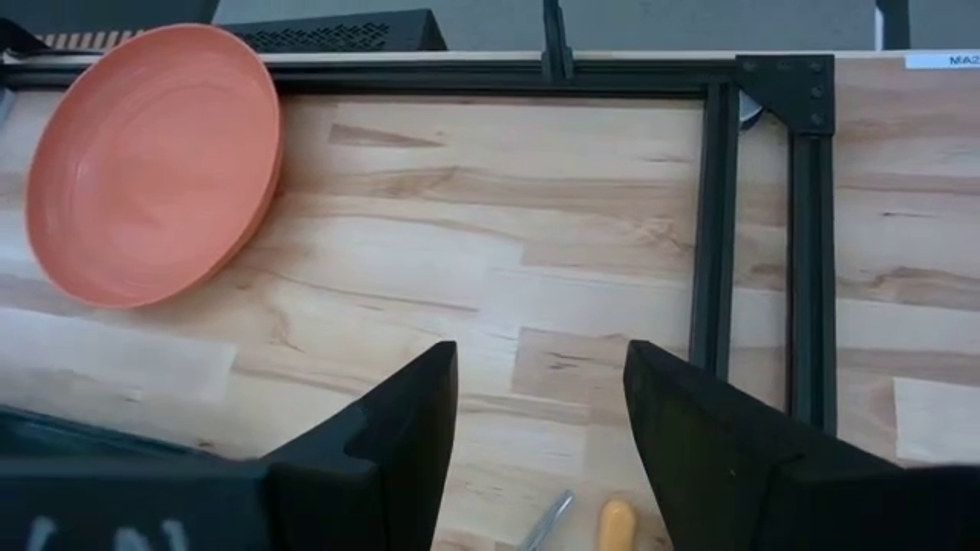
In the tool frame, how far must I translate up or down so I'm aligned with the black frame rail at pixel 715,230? down 2.7 centimeters
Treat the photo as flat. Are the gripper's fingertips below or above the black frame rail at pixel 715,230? below
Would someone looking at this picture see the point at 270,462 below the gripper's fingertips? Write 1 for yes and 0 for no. 1
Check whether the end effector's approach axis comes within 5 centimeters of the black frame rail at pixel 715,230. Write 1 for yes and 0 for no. 0
